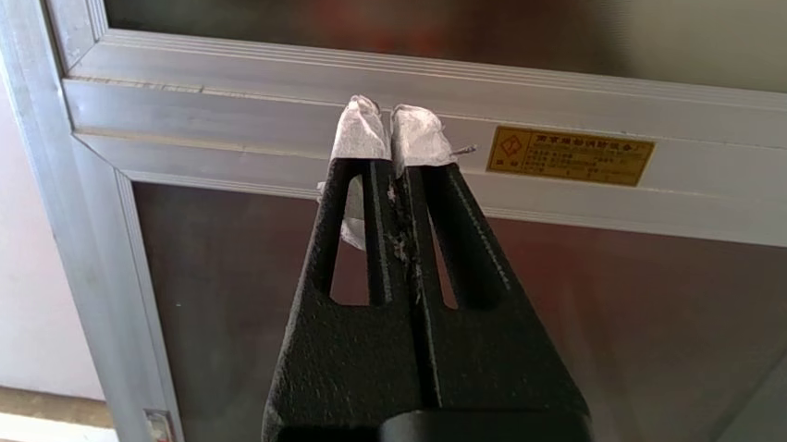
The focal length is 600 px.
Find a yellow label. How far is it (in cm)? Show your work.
Location: (571, 155)
Edges: (491, 147), (646, 164)
Size in pixels = √((646 - 491)² + (164 - 147)²) = 156 px
Physical size ≈ 9.2 cm
Depth = focal length × physical size / size in pixels = 600 × 9.2 / 156 = 35.4 cm
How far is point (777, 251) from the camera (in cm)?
37.7
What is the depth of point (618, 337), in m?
0.44
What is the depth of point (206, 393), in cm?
54.8
